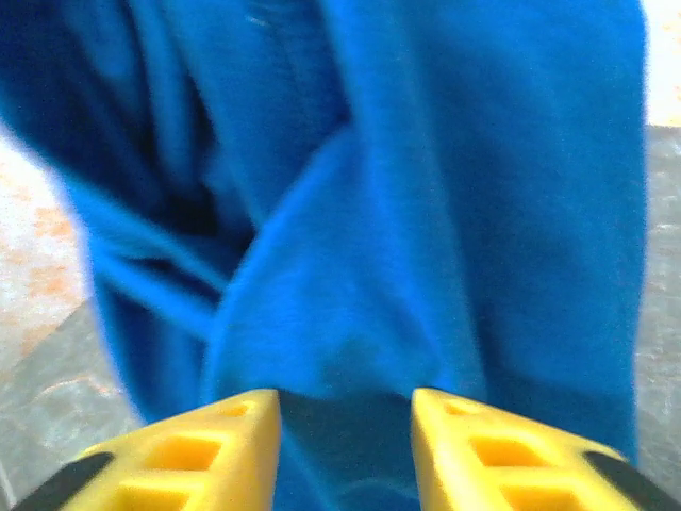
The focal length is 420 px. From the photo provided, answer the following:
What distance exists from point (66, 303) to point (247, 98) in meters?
0.718

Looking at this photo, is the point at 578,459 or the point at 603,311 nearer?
the point at 578,459

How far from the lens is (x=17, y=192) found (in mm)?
565

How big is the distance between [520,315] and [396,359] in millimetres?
35

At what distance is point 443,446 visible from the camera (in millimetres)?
68

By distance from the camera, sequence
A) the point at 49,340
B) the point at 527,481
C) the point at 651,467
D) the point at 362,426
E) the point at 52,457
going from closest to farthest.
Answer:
the point at 527,481, the point at 362,426, the point at 651,467, the point at 52,457, the point at 49,340

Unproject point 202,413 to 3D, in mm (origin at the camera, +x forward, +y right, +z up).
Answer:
(78, -27, -30)

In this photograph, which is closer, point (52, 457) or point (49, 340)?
point (52, 457)

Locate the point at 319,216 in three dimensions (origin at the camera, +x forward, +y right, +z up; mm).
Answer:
(81, -5, 7)

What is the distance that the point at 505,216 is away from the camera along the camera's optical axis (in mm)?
93

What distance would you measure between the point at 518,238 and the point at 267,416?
0.220ft

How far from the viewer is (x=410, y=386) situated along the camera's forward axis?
3.59 inches

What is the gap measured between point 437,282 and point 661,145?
19.74 inches

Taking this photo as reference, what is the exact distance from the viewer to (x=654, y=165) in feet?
1.405

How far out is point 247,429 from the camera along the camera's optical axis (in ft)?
0.235

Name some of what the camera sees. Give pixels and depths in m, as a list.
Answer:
- t-shirt [426,213]: 0.075 m

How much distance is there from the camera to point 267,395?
8.6 centimetres

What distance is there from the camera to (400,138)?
71mm
